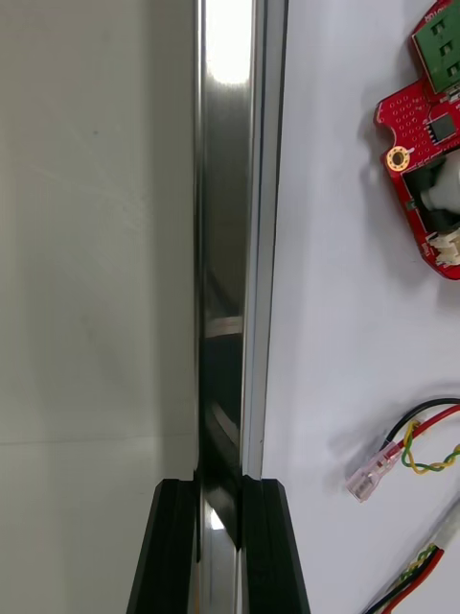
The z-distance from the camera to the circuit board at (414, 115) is 4 in.
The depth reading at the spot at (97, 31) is 3 in.
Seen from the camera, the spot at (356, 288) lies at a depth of 4 in.
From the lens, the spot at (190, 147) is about 4 in away.
